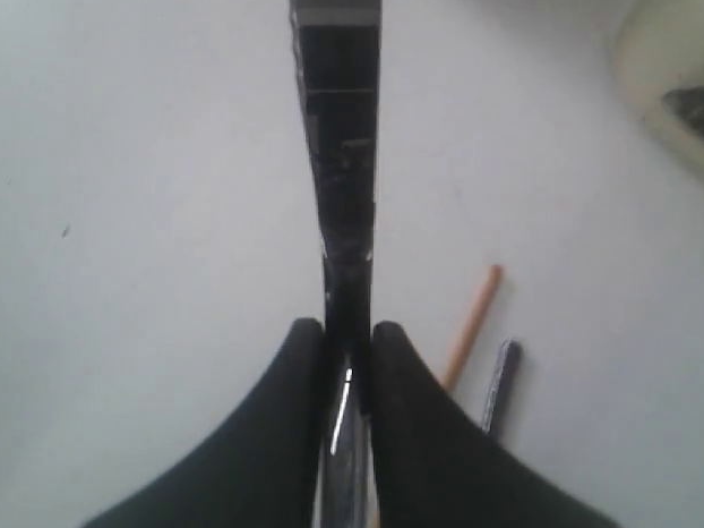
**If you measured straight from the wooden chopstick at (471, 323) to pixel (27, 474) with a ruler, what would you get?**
23.3 centimetres

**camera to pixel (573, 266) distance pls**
29.0 centimetres

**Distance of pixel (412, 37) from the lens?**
33.2 centimetres

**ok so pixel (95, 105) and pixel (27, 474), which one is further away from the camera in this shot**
pixel (95, 105)

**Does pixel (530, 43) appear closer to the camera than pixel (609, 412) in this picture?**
no

